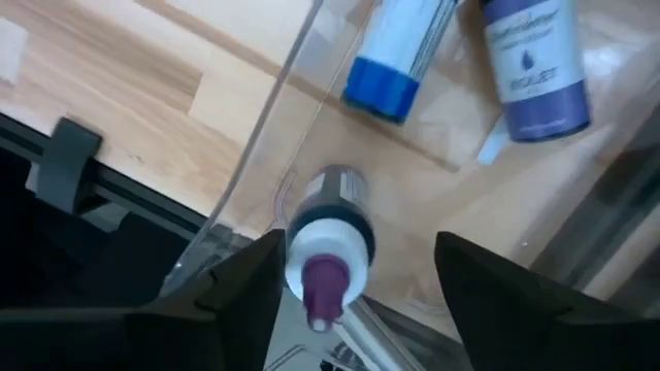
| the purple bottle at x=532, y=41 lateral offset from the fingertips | 76mm to the right |
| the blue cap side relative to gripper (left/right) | right |
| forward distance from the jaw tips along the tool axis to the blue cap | 61mm |
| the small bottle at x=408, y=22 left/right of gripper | right |
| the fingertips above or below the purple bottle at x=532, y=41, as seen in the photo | below |
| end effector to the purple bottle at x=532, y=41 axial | 60mm |
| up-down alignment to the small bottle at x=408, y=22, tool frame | 72mm up |
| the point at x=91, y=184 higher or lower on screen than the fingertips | higher |
